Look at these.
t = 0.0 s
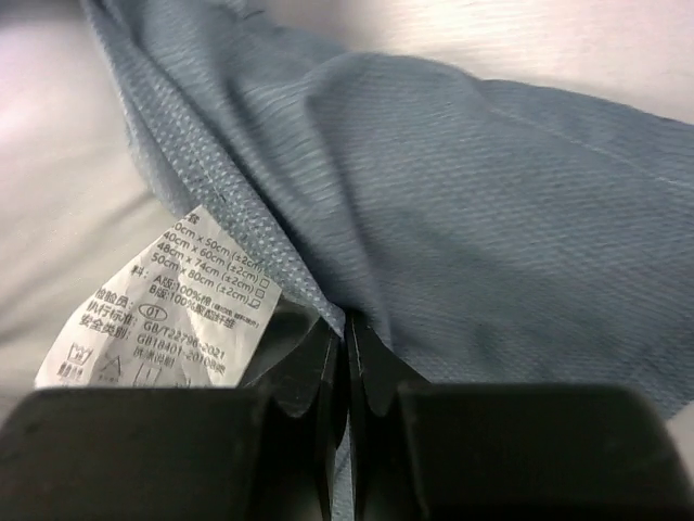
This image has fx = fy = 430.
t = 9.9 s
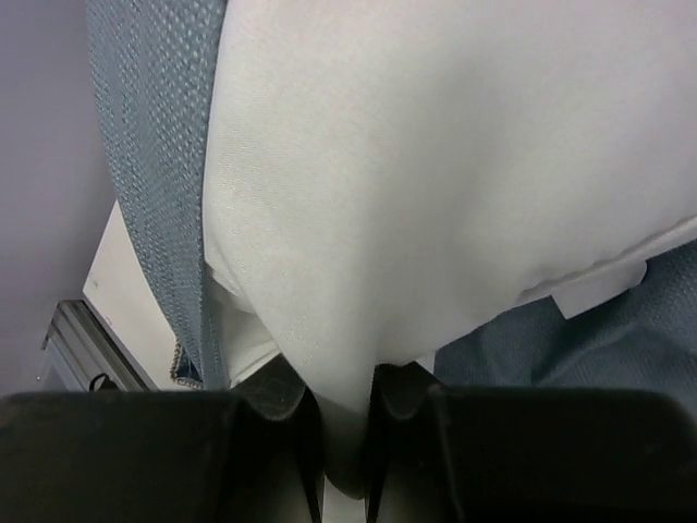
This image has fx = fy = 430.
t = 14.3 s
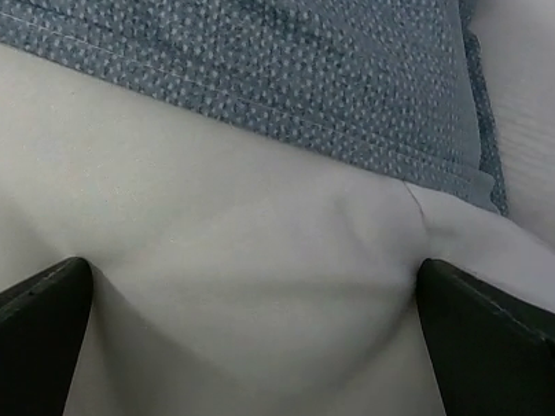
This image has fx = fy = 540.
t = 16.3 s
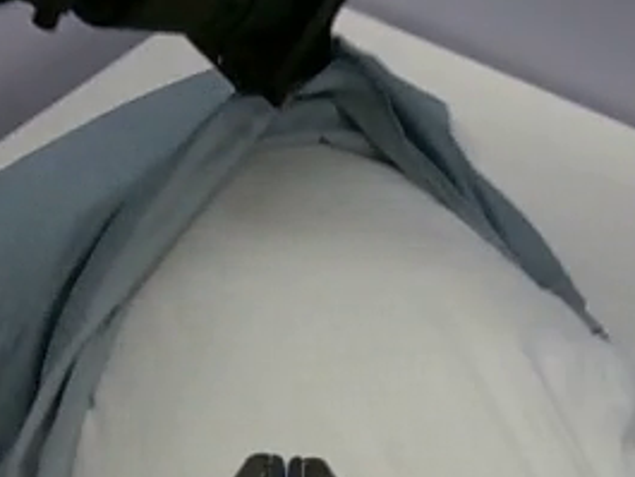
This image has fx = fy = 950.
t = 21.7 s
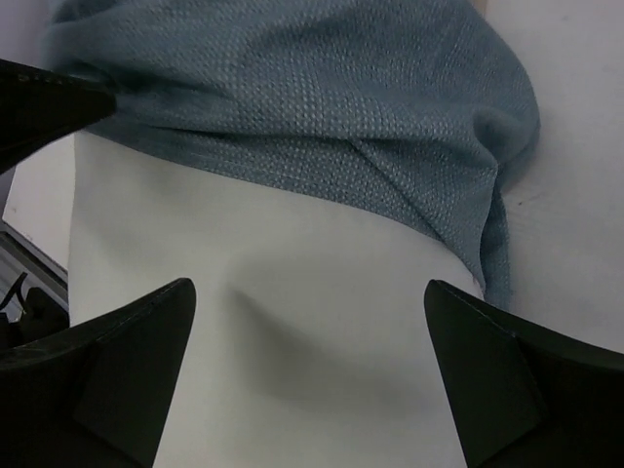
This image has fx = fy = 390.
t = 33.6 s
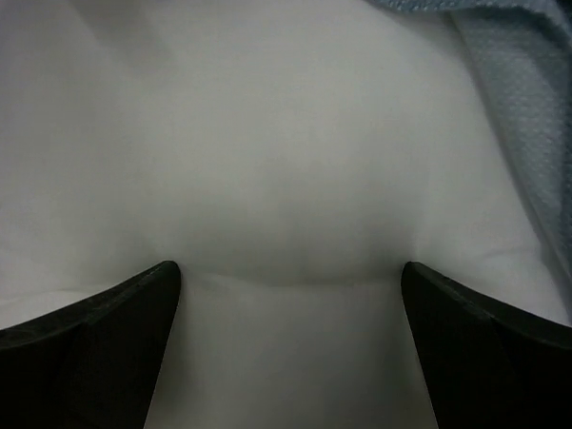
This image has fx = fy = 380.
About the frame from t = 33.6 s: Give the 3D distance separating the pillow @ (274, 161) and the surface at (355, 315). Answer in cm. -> Just about 6.8cm.
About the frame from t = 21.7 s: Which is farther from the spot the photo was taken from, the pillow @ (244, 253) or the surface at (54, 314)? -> The surface at (54, 314) is the farther one.
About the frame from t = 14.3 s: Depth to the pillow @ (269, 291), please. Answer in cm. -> 14.0cm or so.
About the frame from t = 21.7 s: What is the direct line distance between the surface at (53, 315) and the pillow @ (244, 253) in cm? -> About 47.7cm.
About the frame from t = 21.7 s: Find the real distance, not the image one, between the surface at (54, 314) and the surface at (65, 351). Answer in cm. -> Roughly 53.7cm.
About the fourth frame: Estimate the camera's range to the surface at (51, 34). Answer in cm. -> 94.1cm or so.
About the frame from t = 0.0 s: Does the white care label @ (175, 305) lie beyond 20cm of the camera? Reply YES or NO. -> NO.
